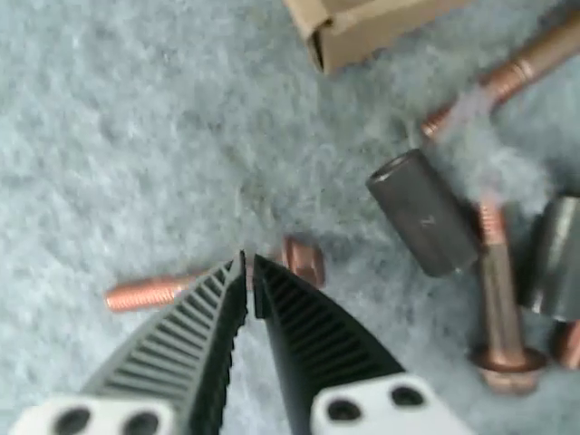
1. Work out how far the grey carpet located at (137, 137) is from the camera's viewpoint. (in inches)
It's 6.3 in away.
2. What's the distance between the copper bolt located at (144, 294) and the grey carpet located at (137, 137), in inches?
It's about 2.4 in.
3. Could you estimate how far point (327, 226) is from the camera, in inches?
Point (327, 226) sits about 5.8 in away.
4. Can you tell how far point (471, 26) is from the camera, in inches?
It's about 5.1 in away.
